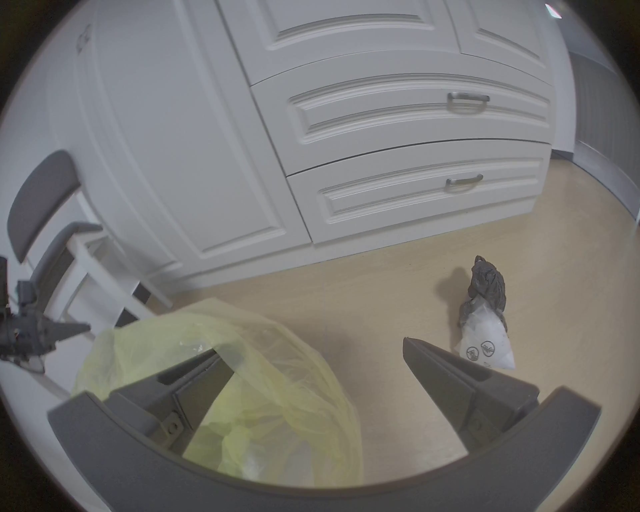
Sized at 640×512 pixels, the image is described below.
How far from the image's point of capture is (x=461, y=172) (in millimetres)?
302

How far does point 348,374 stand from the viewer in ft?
0.912

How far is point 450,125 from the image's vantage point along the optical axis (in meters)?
0.237

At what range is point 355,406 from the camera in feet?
0.764

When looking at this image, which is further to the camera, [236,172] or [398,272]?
[398,272]

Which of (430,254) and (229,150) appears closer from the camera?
(229,150)

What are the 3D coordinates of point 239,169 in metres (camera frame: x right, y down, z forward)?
(-0.163, -0.176, 0.311)

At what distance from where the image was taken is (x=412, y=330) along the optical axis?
29.7 cm

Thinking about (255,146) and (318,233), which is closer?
(255,146)

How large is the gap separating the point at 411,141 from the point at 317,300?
15.92 inches

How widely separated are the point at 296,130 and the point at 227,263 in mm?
414

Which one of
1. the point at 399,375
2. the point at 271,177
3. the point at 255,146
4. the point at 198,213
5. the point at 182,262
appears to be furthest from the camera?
the point at 182,262

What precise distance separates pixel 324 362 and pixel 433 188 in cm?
44.1

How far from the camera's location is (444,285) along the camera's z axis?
0.336m

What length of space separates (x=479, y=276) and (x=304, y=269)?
0.421 m

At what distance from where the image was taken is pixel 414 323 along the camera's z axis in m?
0.305

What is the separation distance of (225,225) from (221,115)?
0.253m

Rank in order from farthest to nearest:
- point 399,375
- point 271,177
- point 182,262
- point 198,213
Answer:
point 182,262 > point 198,213 > point 271,177 > point 399,375

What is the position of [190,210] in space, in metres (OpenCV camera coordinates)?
(-0.326, -0.116, 0.365)

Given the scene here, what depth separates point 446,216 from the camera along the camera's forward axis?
0.394m

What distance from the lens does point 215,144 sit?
0.885 ft

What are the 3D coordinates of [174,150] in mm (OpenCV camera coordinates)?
(-311, -225, 261)

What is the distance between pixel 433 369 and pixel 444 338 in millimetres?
290
